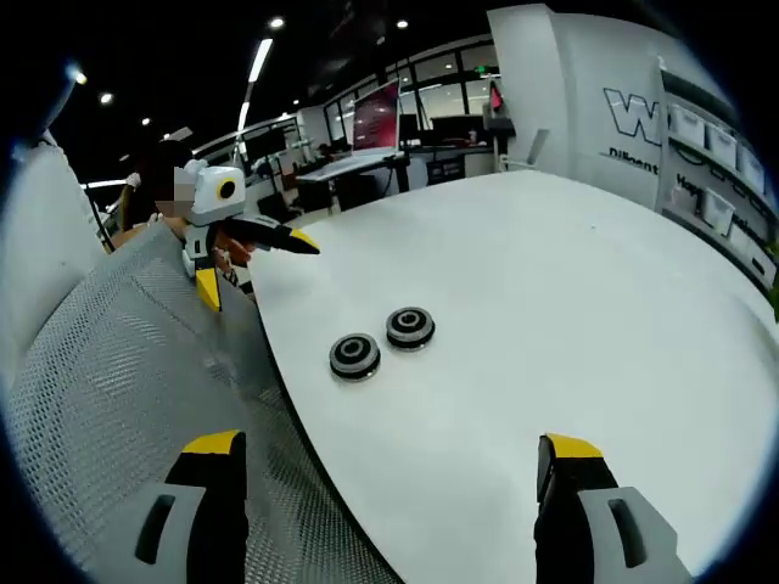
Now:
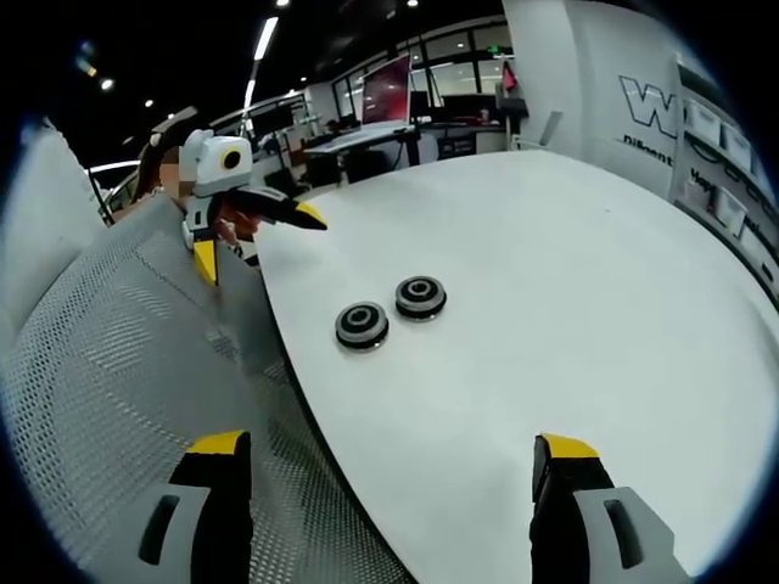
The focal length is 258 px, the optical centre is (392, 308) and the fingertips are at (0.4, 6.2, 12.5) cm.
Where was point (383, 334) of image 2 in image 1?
[375, 364]
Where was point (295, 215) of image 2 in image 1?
[288, 242]
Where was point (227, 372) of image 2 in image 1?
[225, 399]
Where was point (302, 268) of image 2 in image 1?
[295, 295]
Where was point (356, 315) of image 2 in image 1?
[348, 347]
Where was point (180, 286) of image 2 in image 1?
[179, 315]
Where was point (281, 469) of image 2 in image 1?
[281, 491]
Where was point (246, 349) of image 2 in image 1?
[243, 377]
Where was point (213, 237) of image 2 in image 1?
[213, 265]
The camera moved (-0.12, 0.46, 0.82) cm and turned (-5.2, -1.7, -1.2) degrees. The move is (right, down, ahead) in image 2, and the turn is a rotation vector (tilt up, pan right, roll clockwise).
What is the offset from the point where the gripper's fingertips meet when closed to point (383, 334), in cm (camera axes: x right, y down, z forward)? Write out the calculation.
In image 1: (375, 364)
Lens distortion: small
Corrected for the turn = (375, 364) rotated by (5.2, 1.7, 1.2) degrees = (382, 340)
Parallax in y = 340 - 334 = 6 px, too small to triangulate
Estimated depth ~ 20.0 cm
Right of the camera = (x - centre x) * depth / focal length = (383 - 392) * 20.0 / 258 = -0.7 cm
Down from the camera = (y - centre y) * depth / focal length = (334 - 308) * 20.0 / 258 = 2.0 cm
From the fingertips = (right, down, depth) - fingertips = (-0.7, 2.0, 20.0) - (0.4, 6.2, 12.5) = (-1.1, -4.2, 7.5) cm
If I closed now, would that point be between the fingertips? no
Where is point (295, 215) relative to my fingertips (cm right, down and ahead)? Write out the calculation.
In image 1: (288, 242)
Lens distortion: small
Corrected for the turn = (288, 242) rotated by (5.2, 1.7, 1.2) degrees = (296, 215)
Parallax in x = 296 - 295 = 1 px, too small to triangulate
Estimated depth ~ 28.4 cm
Right of the camera ~ -11.9 cm
Down from the camera ~ -11.4 cm
From the fingertips = (right, down, depth) - fingertips = (-11.9, -11.4, 28.4) - (0.4, 6.2, 12.5) = (-12.3, -17.6, 15.9) cm
If I closed now, would that point be between the fingertips? no
